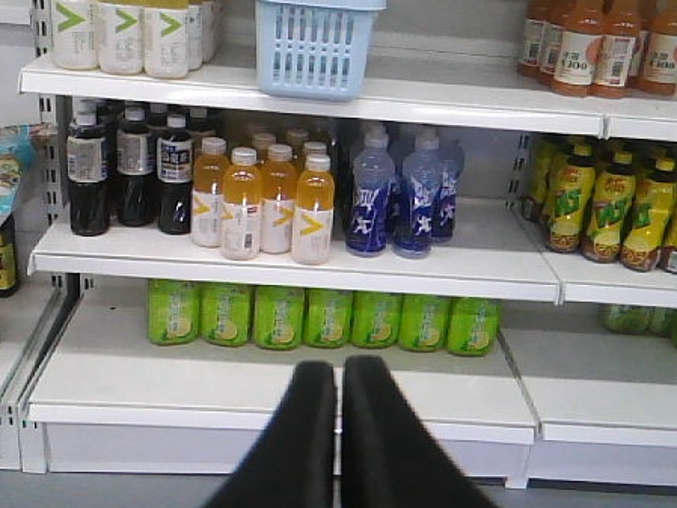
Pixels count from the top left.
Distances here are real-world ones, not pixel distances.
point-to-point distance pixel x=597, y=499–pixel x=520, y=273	46 centimeters.
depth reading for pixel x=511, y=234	146 centimeters.
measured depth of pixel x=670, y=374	152 centimeters.
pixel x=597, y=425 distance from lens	136 centimeters.
